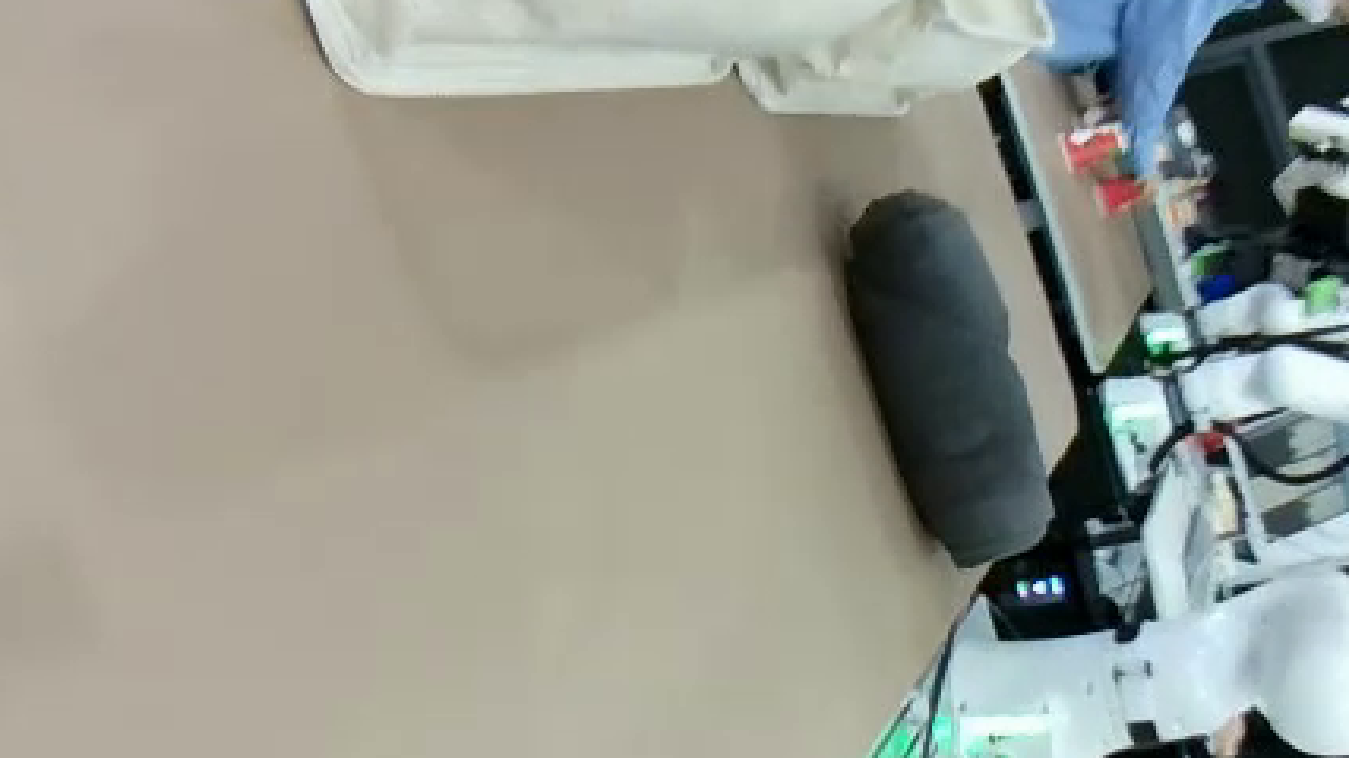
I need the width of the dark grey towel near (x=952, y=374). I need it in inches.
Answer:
I'd estimate 3.2 in.
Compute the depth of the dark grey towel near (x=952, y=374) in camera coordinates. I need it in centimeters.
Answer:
Close to 60.8 cm.
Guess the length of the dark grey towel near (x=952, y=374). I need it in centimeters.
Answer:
It's about 21.0 cm long.
